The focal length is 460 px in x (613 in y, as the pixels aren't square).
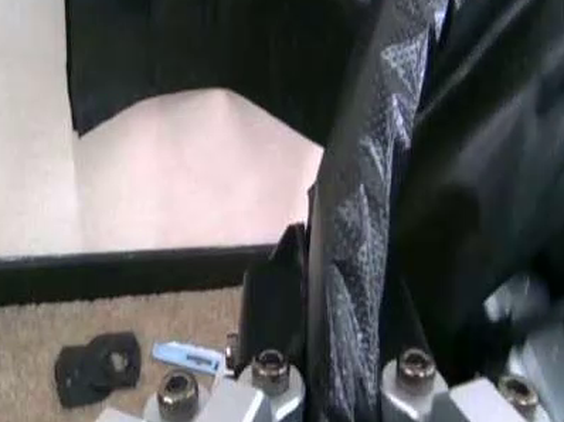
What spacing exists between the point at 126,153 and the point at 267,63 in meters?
0.162

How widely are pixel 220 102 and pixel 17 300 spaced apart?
0.281m

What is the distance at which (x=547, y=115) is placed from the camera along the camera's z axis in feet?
0.447

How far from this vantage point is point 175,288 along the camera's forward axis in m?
0.588

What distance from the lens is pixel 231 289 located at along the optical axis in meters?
0.624

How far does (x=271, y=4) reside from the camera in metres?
0.439

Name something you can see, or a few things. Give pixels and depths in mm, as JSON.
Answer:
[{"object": "bag", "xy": [370, 296], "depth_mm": 90}, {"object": "small black scrap", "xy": [99, 366], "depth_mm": 495}]

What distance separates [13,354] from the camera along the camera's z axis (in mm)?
472

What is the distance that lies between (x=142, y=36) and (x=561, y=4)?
0.334 metres

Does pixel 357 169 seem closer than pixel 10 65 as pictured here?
Yes

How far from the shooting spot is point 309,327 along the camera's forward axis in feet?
0.317

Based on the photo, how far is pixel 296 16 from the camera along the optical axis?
0.435m

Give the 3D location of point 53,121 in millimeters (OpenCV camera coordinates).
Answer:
(-215, -63, 433)

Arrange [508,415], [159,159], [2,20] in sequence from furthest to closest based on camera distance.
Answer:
[159,159], [2,20], [508,415]

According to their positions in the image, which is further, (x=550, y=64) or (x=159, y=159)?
(x=159, y=159)

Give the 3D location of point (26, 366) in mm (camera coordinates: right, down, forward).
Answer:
(-269, 122, 469)

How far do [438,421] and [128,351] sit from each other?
492 millimetres

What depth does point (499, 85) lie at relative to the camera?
0.441ft
